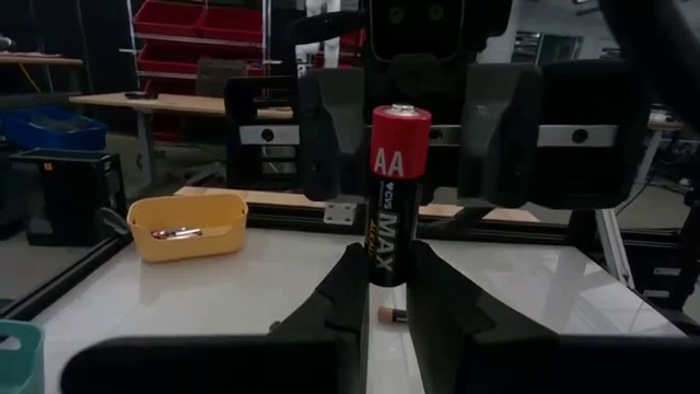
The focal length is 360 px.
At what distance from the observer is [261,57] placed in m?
3.437

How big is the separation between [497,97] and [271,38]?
3.703 metres

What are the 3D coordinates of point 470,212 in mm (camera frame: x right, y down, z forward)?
(204, 22, 610)

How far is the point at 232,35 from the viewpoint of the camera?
3370 millimetres

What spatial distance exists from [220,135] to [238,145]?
326.8 centimetres

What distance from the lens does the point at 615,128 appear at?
14.5 centimetres

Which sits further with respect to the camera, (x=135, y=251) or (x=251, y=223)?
(x=251, y=223)

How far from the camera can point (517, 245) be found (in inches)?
24.23

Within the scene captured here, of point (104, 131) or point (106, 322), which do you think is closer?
point (106, 322)

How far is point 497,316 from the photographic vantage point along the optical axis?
6.3 cm

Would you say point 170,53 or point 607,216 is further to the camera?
point 170,53

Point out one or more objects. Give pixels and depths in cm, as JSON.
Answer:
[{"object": "red-and-black AA battery", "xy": [394, 190], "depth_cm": 8.8}]

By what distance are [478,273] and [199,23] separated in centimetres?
363.7

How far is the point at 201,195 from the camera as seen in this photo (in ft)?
1.823

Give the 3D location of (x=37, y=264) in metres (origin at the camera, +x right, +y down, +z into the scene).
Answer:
(-1.704, 0.347, 1.896)

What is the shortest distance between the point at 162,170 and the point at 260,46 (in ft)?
4.985

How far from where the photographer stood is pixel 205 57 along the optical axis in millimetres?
3403

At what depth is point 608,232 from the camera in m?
0.559
